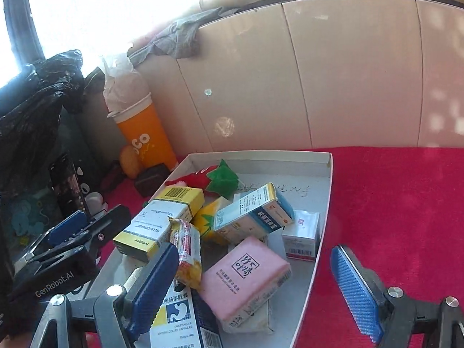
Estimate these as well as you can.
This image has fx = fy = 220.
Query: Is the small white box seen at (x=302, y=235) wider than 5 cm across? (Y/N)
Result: N
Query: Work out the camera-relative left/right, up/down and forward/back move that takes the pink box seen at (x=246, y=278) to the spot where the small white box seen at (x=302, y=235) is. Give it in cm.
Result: 5.0 to the right; 2.9 up; 2.8 forward
